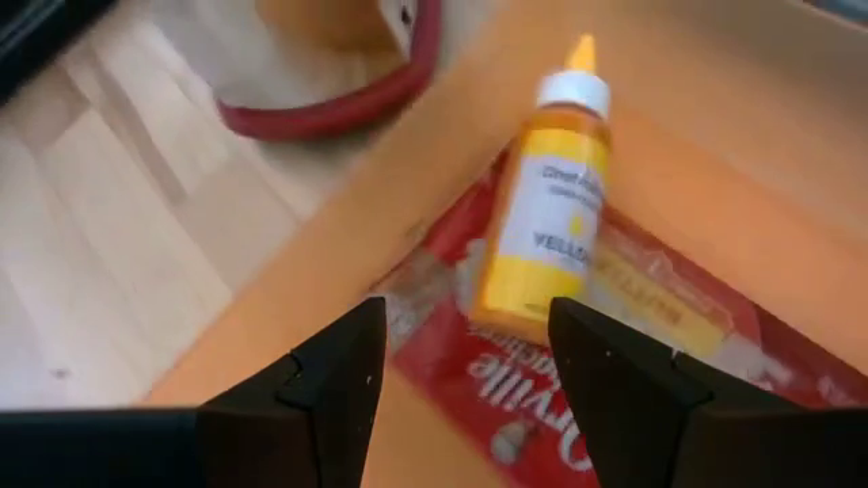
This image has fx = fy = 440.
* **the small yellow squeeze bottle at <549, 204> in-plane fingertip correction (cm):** 2.8 right; 1.7 up
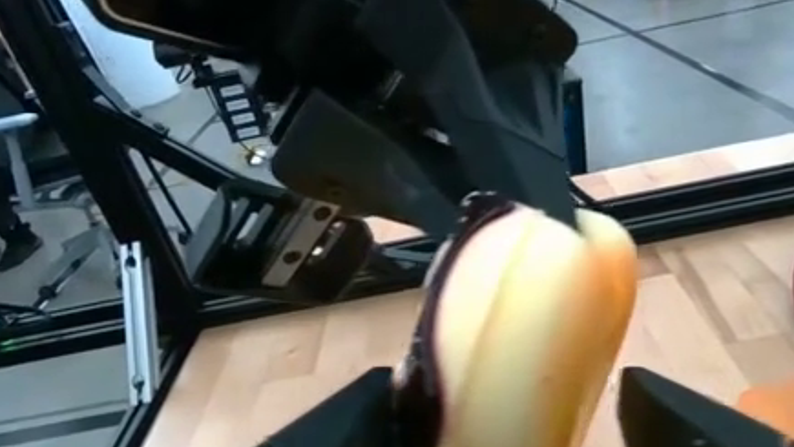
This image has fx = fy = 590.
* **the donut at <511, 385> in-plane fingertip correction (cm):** 0.2 left; 1.0 up
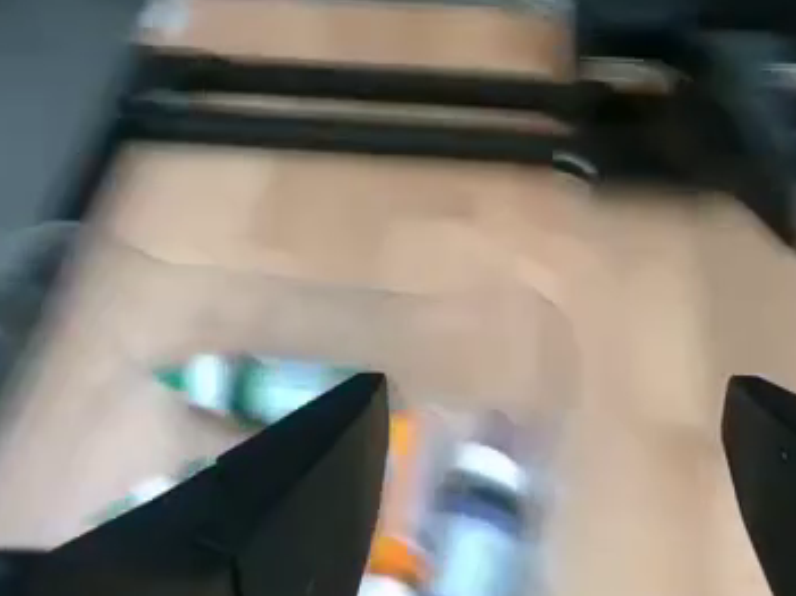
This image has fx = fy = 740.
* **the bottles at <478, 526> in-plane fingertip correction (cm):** 1.4 left; 15.9 down
